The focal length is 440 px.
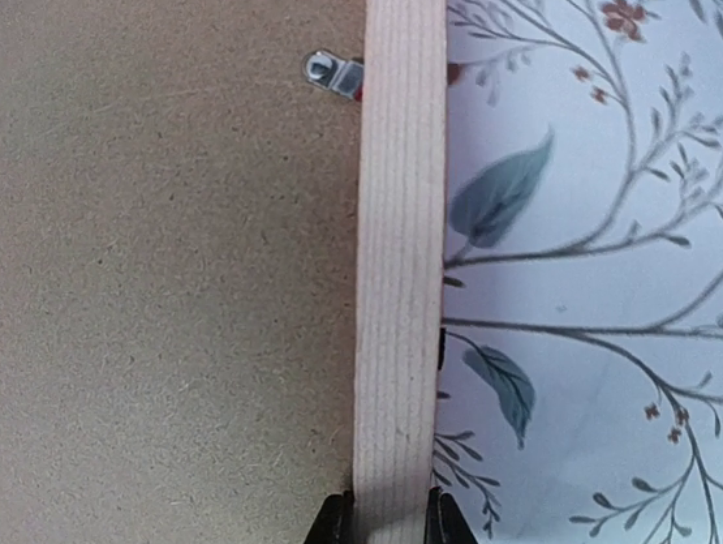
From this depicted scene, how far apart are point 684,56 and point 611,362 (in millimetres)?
81

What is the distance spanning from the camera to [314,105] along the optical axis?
103 mm

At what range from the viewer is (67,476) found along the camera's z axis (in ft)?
0.418

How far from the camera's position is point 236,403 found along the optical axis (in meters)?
0.109

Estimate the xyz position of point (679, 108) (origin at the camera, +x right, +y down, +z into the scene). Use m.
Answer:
(0.078, -0.041, 0.085)

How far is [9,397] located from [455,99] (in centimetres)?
18.5

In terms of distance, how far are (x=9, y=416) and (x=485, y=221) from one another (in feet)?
0.604

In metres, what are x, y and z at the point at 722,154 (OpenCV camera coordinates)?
(0.090, -0.031, 0.083)

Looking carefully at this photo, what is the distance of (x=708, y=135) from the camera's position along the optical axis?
0.084 meters

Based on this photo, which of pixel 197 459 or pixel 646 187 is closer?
pixel 646 187

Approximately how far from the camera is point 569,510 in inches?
3.72

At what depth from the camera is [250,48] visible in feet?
0.349

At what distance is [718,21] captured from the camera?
3.16 inches

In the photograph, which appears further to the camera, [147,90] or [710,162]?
[147,90]

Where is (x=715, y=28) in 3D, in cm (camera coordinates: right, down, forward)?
(9.5, -6.8, 8.1)

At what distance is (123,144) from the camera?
11.6 cm

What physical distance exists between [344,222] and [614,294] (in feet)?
0.214

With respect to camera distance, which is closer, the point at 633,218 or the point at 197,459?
the point at 633,218

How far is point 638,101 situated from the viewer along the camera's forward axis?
8.8 centimetres

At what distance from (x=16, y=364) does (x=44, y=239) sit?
5.0cm
